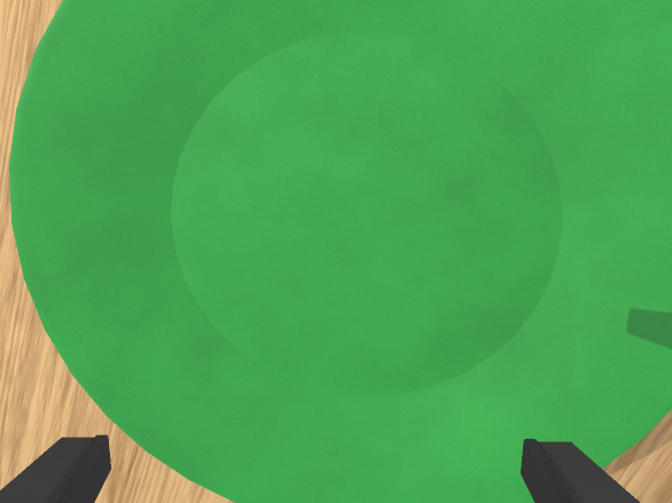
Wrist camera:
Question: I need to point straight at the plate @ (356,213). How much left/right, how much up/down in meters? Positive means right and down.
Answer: [0.01, -0.02]

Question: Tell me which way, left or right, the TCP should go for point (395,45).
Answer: right

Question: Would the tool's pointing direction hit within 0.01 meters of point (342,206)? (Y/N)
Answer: N

